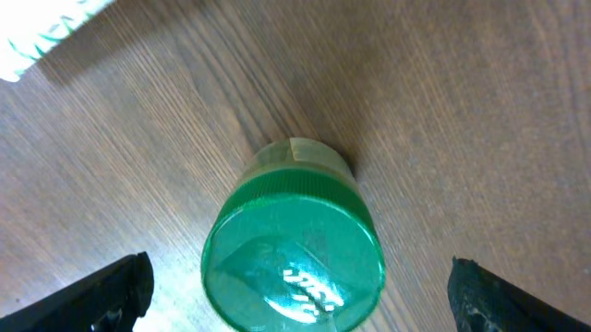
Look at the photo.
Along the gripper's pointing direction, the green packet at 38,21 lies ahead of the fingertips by 8.2 cm.
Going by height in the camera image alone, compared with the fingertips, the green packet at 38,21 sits higher.
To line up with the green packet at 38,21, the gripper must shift left.
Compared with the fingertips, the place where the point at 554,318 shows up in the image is lower.
